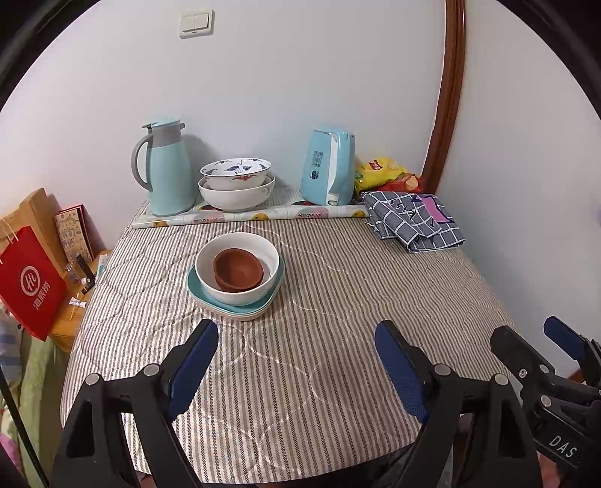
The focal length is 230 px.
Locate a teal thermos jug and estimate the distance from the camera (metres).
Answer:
(167, 167), 0.453 metres

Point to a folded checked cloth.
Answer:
(413,220)

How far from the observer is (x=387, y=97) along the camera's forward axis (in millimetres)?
548

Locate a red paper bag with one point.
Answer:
[32, 282]

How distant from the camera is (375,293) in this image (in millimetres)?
396

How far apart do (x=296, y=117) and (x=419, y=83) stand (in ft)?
1.479

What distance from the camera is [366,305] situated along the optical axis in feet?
1.209

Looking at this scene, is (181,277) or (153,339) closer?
(153,339)

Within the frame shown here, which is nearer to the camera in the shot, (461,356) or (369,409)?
(369,409)

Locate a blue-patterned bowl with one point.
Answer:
[236, 173]

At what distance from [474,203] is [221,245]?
0.740m

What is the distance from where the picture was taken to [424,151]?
0.692 meters

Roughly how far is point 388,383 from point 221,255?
301 millimetres

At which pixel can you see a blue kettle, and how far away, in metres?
(331, 167), 0.523 metres

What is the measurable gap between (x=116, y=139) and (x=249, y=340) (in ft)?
2.246

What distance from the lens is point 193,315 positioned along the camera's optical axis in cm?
32.5

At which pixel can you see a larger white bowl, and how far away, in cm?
(237, 197), 48.4 cm

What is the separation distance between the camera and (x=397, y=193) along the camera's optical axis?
556mm

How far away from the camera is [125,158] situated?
1.656 feet

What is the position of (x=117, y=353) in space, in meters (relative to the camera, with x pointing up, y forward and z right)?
(-0.139, 0.251, -0.271)

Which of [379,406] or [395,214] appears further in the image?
[395,214]

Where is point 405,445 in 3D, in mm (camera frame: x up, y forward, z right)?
(-237, 201, 140)

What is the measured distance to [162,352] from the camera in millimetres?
271
